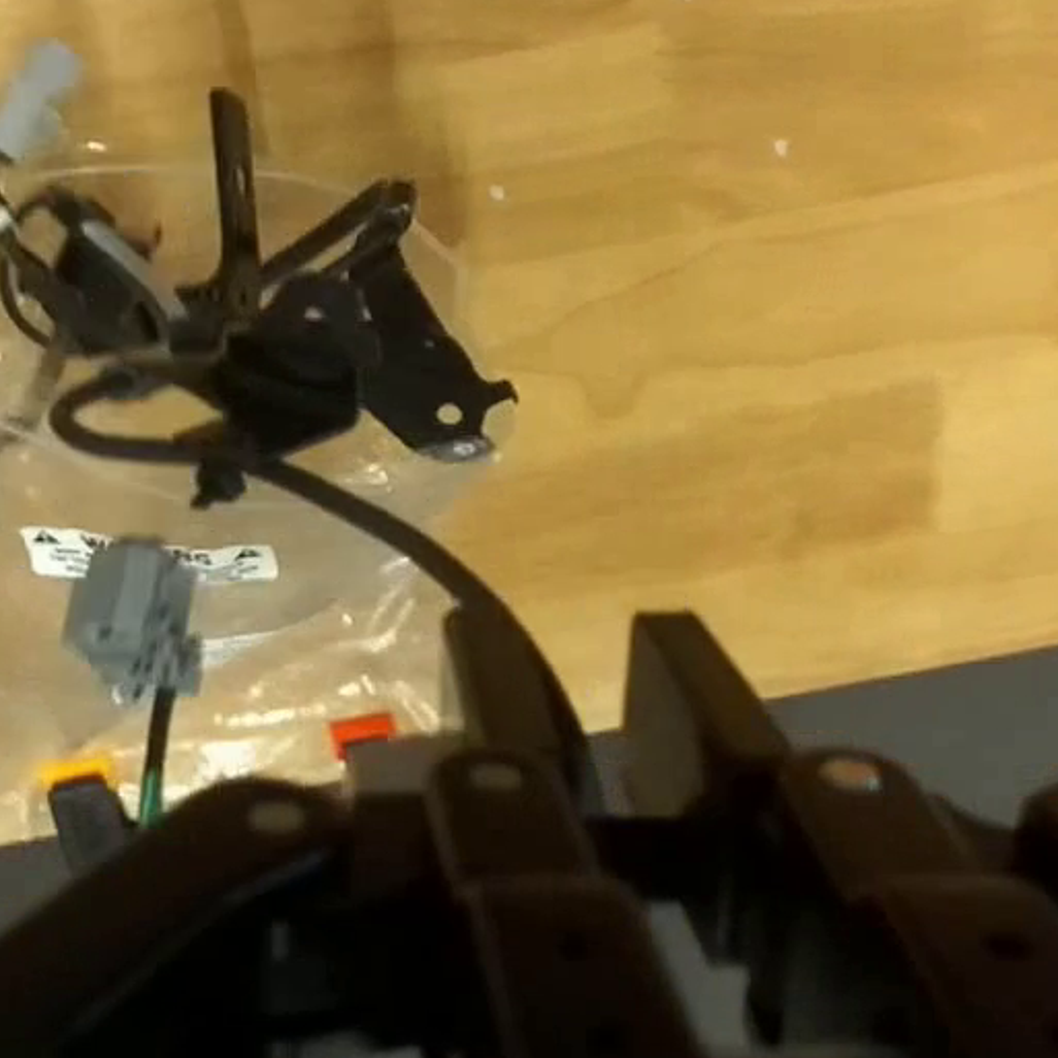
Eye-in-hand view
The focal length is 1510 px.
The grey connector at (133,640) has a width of 50 mm.
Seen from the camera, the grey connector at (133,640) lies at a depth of 615 mm.
